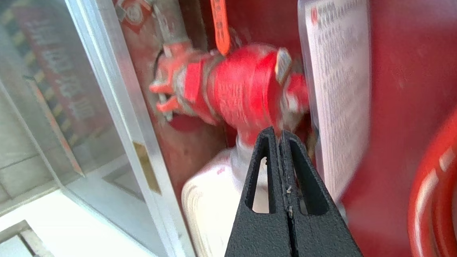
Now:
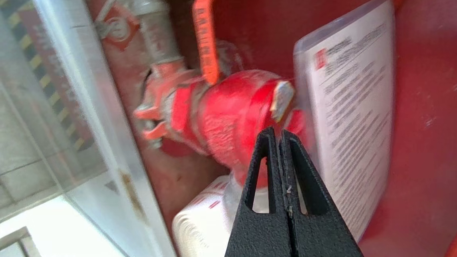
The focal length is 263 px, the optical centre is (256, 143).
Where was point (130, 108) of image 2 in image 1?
[145, 84]
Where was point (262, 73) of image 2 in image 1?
[263, 46]
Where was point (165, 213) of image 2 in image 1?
[174, 183]
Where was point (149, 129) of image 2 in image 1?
[162, 103]
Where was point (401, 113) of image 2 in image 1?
[378, 78]
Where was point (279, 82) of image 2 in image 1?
[279, 51]
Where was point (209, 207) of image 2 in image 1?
[216, 172]
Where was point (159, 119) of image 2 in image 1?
[171, 93]
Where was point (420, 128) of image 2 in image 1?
[394, 89]
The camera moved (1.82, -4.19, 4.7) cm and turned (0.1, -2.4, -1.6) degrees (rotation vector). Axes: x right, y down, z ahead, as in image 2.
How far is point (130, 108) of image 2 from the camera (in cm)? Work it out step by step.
Same point in image 1: (145, 84)
Lens distortion: small
Without the rotation = (145, 84) rotated by (-0.1, 2.4, 1.6) degrees = (159, 83)
Disparity in x = 159 - 130 = 29 px
Pixels from centre = 159 - 256 = -97 px
Depth = (focal length * move right - pixels from centre * move ahead) / disparity = (263 * 1.82 - (-97) * 4.7) / 29 = (478.66 - (-455.9)) / 29 = 934.56 / 29 = 32.2 cm
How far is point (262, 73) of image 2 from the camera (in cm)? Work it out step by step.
Same point in image 1: (263, 46)
Lens distortion: small
Without the rotation = (263, 46) rotated by (-0.1, 2.4, 1.6) degrees = (277, 47)
Disparity in y = 47 - 73 = -26 px
Pixels from centre = 47 - 143 = -96 px
Depth = (focal length * move down - pixels from centre * move ahead) / disparity = (263 * (-4.19) - (-96) * 4.7) / (-26) = (-1101.97 - (-451.2)) / (-26) = -650.77 / (-26) = 25.0 cm
